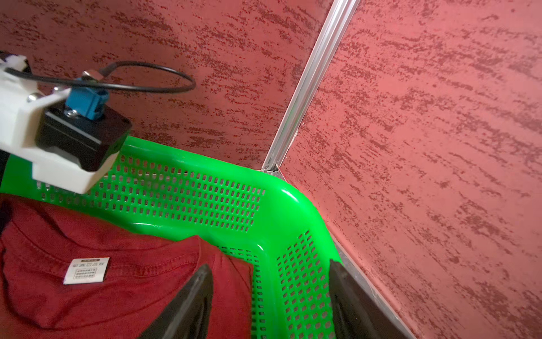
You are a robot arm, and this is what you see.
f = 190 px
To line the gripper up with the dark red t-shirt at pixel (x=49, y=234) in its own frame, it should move 18.7cm to the left and 3.3cm down.
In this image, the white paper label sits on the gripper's left.
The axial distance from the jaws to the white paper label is 4.5cm.
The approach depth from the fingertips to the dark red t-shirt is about 5.6cm.
